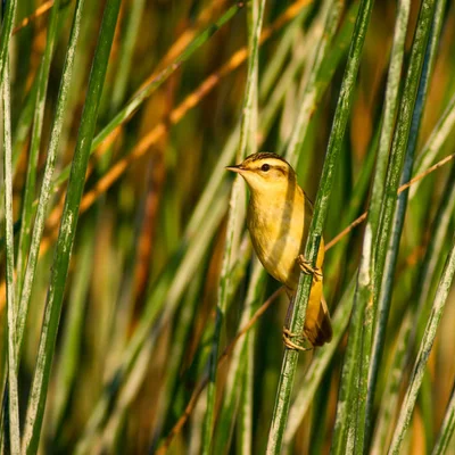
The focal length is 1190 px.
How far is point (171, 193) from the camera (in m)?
0.701
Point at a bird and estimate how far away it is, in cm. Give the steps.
Location: (284, 238)
Edges: (259, 154), (319, 345)
Size in the image = √((319 - 259)² + (345 - 154)²) = 200 px
Physical size ≈ 9.8 cm
Distance from the camera = focal length · physical size / size in the image = 1190 · 9.8 / 200 = 58.3 cm
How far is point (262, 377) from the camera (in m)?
0.646
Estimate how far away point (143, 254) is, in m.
0.705
